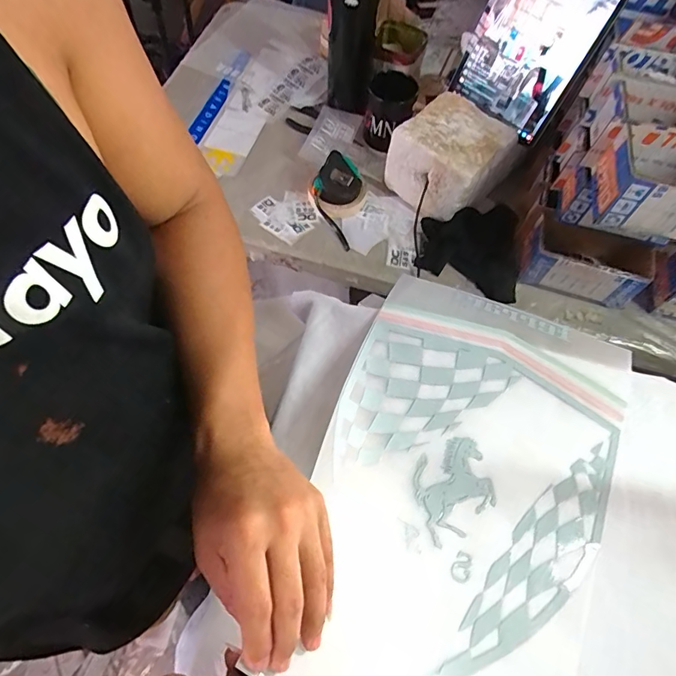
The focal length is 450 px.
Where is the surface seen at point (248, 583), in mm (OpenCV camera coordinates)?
(-50, 139, 257)

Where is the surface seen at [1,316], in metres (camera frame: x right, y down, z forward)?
(-0.140, -0.009, 0.190)

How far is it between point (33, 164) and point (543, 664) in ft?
1.550

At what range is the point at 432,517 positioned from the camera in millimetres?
402

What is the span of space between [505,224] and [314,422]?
1.561 ft

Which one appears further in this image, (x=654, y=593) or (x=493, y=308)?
(x=493, y=308)

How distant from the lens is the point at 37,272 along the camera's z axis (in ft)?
0.651

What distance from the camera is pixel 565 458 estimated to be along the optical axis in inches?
17.21

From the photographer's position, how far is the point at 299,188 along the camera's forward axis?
0.748 m

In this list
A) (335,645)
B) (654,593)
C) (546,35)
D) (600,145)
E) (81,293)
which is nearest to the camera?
(81,293)

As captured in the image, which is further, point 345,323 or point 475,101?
point 475,101

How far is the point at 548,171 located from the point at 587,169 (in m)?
0.148

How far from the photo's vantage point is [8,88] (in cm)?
17.8

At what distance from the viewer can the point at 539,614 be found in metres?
0.377

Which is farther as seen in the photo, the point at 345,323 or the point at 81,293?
the point at 345,323

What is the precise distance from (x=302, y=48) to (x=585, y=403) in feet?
2.698

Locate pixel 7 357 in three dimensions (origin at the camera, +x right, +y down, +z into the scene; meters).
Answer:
(-0.149, 0.009, 0.205)

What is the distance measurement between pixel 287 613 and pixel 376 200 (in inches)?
24.43

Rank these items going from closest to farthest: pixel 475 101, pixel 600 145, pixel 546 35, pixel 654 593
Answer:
pixel 654 593
pixel 600 145
pixel 546 35
pixel 475 101

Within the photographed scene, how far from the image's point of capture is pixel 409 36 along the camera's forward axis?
2.719 feet

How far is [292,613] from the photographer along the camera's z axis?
26.3 cm

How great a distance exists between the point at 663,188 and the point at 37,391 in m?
0.579

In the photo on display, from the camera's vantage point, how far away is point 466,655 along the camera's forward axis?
0.355 m
